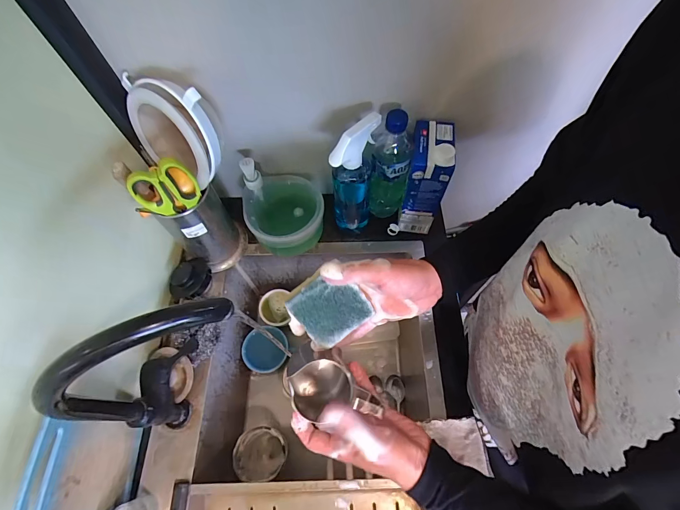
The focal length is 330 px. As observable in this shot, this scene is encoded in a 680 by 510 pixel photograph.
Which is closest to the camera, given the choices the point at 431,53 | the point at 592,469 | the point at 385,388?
the point at 592,469

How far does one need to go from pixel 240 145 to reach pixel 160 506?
1.852ft

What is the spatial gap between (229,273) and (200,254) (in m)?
0.070

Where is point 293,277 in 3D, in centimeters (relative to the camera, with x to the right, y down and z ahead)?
(-10.2, 5.0, 72.6)

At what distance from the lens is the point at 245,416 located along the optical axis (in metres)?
0.667

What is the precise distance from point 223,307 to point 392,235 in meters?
0.421

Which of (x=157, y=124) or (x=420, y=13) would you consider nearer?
(x=420, y=13)

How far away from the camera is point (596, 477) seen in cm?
22.4

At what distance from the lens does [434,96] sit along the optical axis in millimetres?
505

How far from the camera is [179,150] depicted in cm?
48.4

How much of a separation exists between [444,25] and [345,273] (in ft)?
1.035

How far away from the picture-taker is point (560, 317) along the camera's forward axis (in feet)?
0.884

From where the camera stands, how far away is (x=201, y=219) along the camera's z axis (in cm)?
51.9

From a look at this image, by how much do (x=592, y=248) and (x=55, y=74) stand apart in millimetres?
571

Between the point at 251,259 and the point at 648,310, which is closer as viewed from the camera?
the point at 648,310

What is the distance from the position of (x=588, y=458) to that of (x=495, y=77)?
1.537 feet

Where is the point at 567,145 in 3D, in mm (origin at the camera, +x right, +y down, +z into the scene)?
(276, -132, 402)

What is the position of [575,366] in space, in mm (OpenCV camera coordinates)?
(180, 85, 253)

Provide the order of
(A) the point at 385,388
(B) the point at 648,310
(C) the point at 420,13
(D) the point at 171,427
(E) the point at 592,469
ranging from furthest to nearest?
(A) the point at 385,388 > (D) the point at 171,427 > (C) the point at 420,13 > (E) the point at 592,469 > (B) the point at 648,310

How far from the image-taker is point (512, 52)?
437 mm

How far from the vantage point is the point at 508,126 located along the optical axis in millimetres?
551

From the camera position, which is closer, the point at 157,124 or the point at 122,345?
the point at 122,345

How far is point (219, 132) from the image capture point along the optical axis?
1.471 feet
